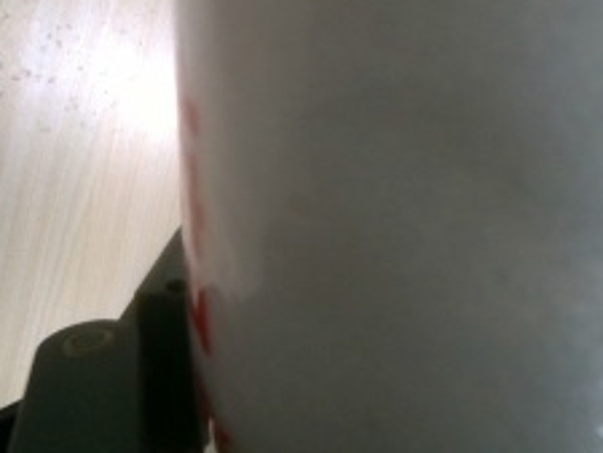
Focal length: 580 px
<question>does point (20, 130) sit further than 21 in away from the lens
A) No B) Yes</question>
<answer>A</answer>
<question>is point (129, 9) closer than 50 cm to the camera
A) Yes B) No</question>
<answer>A</answer>
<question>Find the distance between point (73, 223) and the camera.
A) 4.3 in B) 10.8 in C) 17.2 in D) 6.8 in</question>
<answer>B</answer>
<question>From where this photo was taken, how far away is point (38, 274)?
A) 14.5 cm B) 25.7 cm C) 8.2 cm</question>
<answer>B</answer>
